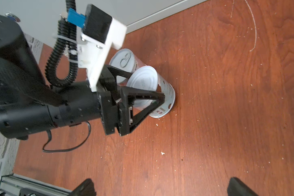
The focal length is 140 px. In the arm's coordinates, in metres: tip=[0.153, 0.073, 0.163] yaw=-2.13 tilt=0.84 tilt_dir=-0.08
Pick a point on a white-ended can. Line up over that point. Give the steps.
White-ended can: pixel (141, 79)
Where the gripper would land: (202, 161)
Gap right in the image: about -0.084 m
Gap up in the image: about 0.133 m
Image right, in the arm's axes = (cos(yaw), sin(yaw)) = (cos(-2.13), sin(-2.13)) = (-0.531, -0.848)
Image up, in the arm's axes = (-sin(yaw), cos(yaw)) = (0.848, -0.531)
Move = gap right * image right + gap up * image up = -0.084 * (-0.531, -0.848) + 0.133 * (0.848, -0.531) = (0.157, 0.001) m
New position = tip + move = (0.153, 0.073) + (0.157, 0.001) = (0.310, 0.074) m
Distance to move = sqrt(0.157^2 + 0.001^2) = 0.157 m
Already lined up (within 0.02 m)? 0.157 >= 0.02, so no
